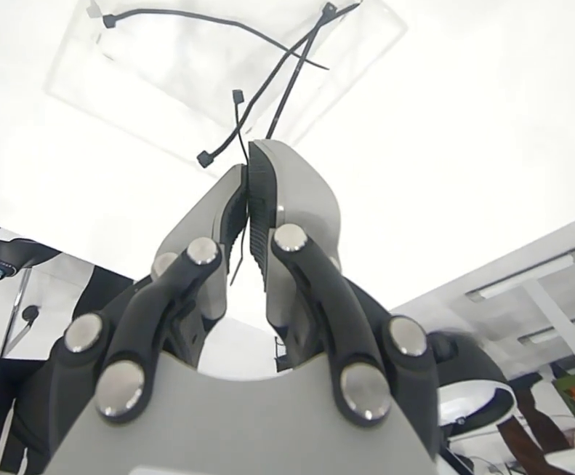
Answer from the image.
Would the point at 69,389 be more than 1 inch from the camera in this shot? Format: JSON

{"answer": true}

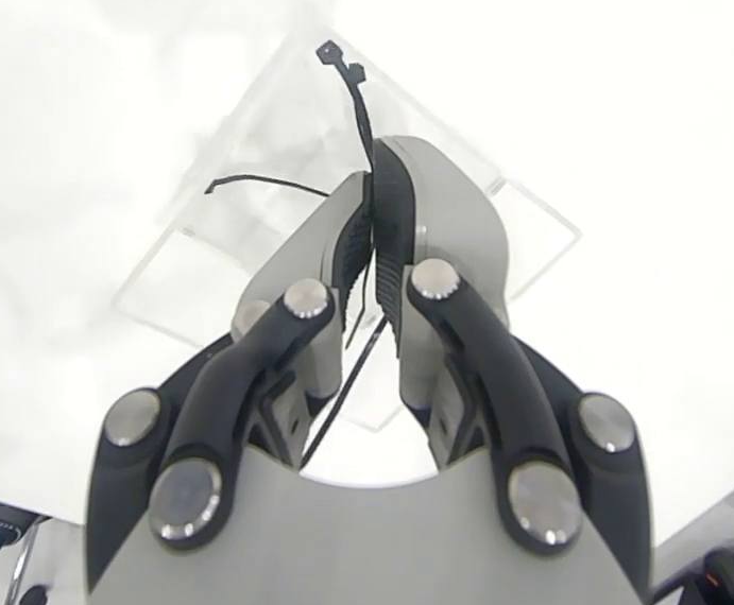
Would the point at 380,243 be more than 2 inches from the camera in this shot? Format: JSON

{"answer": true}

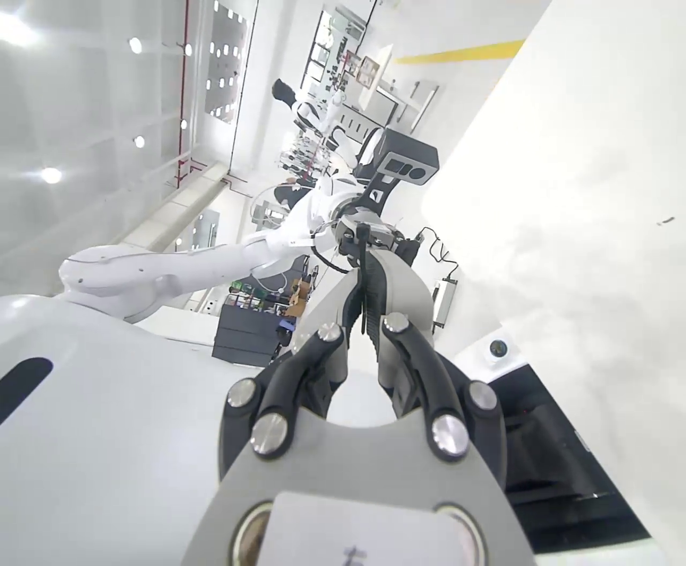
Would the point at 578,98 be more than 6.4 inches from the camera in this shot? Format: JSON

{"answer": true}

